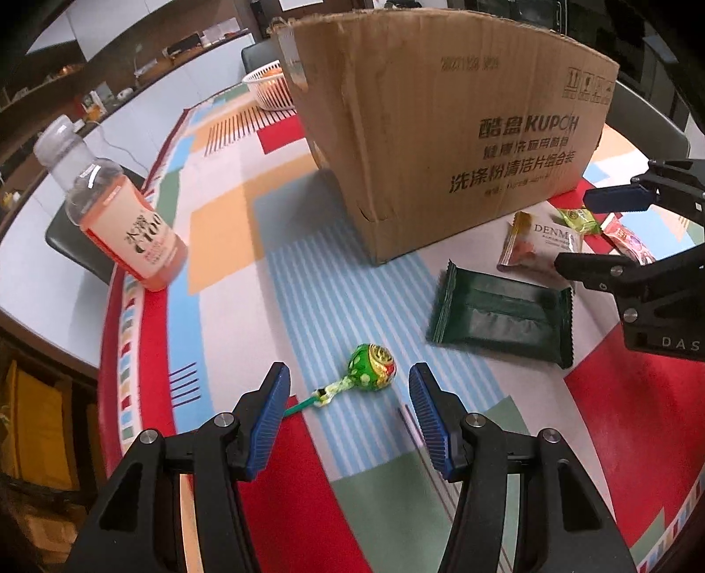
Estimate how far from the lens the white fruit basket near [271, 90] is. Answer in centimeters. around 33.5 cm
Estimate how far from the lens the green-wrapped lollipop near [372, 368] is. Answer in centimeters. around 12.8 cm
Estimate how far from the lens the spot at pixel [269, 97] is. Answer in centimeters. around 35.6 cm
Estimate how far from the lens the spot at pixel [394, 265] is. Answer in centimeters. around 18.0 cm
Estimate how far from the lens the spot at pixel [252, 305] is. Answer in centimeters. around 18.7 cm
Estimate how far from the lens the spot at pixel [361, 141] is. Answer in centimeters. around 9.8 cm
